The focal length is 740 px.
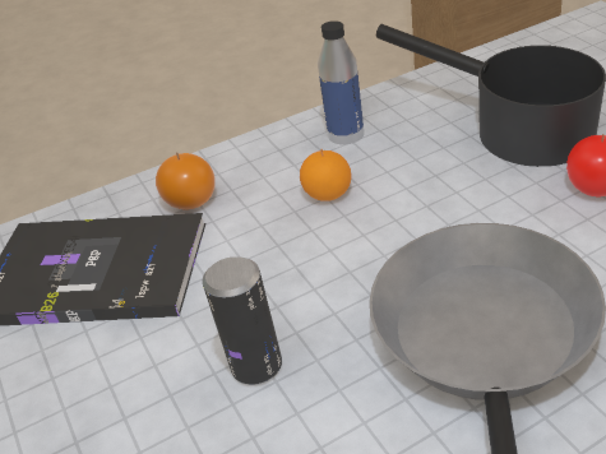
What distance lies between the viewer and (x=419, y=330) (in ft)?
2.54

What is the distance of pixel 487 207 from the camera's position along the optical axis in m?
0.92

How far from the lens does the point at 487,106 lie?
970 mm

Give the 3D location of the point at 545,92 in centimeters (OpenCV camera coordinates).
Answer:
(36.1, -20.2, 107.2)

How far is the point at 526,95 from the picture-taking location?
3.547ft

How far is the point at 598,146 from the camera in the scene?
0.87 m

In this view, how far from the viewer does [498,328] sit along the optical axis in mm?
758

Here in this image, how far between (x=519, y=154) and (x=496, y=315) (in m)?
0.29

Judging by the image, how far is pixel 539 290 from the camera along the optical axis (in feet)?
2.60

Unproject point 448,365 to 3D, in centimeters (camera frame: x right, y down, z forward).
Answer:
(14.6, 14.0, 73.1)

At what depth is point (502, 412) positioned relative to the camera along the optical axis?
62.5cm

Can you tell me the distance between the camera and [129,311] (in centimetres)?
85.2

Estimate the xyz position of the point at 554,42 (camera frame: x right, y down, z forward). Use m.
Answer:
(0.430, -0.318, 1.232)
